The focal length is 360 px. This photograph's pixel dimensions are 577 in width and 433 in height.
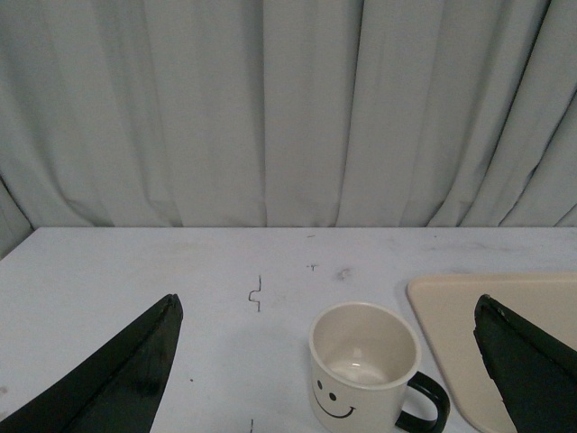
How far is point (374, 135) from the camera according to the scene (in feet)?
1.678

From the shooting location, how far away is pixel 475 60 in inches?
18.60

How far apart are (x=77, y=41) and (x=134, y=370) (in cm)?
49.4

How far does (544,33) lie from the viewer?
0.447m

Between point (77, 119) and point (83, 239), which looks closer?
point (77, 119)

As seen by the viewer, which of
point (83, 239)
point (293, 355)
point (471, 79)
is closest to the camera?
point (293, 355)

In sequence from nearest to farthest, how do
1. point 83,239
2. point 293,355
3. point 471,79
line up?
point 293,355
point 471,79
point 83,239

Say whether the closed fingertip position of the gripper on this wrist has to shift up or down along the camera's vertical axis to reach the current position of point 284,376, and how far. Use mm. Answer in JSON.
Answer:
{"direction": "down", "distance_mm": 140}

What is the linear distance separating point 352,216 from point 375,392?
0.362m

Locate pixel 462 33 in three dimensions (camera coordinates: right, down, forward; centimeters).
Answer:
(22.2, -23.9, 45.3)

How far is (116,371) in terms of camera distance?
0.070 metres

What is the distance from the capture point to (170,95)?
47.1 cm

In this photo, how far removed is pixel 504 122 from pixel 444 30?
0.164 m

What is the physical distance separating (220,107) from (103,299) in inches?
11.77

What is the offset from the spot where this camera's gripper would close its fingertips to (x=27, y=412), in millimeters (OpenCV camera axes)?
(-53, 11, -41)

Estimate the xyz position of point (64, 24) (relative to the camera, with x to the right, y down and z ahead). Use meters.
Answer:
(-0.267, -0.235, 0.425)

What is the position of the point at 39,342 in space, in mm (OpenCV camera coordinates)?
(-288, 139, 412)

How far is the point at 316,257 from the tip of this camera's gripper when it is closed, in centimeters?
44.9

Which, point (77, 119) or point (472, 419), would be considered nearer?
point (472, 419)

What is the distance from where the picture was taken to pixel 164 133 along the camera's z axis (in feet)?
1.650

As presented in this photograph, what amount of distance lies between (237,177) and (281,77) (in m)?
0.163

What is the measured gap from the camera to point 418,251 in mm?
564

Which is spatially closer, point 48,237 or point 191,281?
point 191,281

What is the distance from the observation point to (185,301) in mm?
469

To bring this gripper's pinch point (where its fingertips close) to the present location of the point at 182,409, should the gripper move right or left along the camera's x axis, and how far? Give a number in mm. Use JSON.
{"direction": "left", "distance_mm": 110}

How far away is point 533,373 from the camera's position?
7.9cm

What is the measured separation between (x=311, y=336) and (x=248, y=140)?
1.005ft
